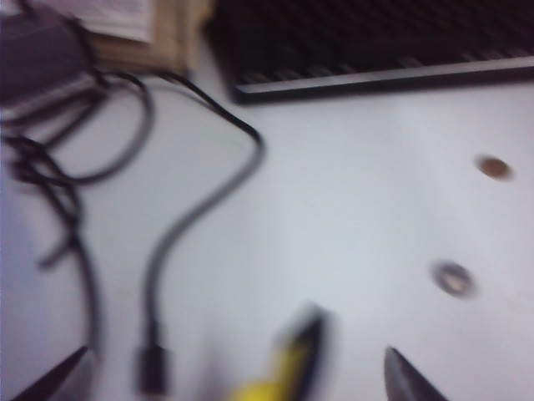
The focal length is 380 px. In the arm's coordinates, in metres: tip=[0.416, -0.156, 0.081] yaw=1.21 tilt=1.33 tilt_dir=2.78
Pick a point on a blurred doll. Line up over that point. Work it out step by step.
Blurred doll: at (289, 363)
Going straight down, the gripper lands at: (238, 376)
Error right in the picture ≈ 0.013 m
Error up in the picture ≈ -0.001 m
Picture right, in the arm's axes = (cos(yaw), sin(yaw)) = (cos(1.21), sin(1.21)) = (0.353, 0.936)
Picture up, in the arm's axes = (-sin(yaw), cos(yaw)) = (-0.936, 0.353)
Move = error right * picture right + error up * picture up = 0.013 * (0.353, 0.936) + (-0.001) * (-0.936, 0.353) = (0.006, 0.012) m
Goal = tip + move = (0.416, -0.156) + (0.006, 0.012) = (0.422, -0.144) m
Length of the move = sqrt(0.006^2 + 0.012^2) = 0.013 m
Lined up already (within 0.02 m)? 0.013 < 0.02, so yes
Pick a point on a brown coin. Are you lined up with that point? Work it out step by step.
Brown coin: at (494, 166)
Going straight down, the gripper lands at: (238, 376)
Error right in the picture ≈ 0.149 m
Error up in the picture ≈ 0.150 m
Picture right, in the arm's axes = (cos(yaw), sin(yaw)) = (cos(1.21), sin(1.21)) = (0.353, 0.936)
Picture up, in the arm's axes = (-sin(yaw), cos(yaw)) = (-0.936, 0.353)
Move = error right * picture right + error up * picture up = 0.149 * (0.353, 0.936) + 0.150 * (-0.936, 0.353) = (-0.088, 0.192) m
Goal = tip + move = (0.416, -0.156) + (-0.088, 0.192) = (0.328, 0.036) m
Length of the move = sqrt((-0.088)^2 + 0.192^2) = 0.211 m
Lined up (within 0.02 m)? 0.211 >= 0.02, so no
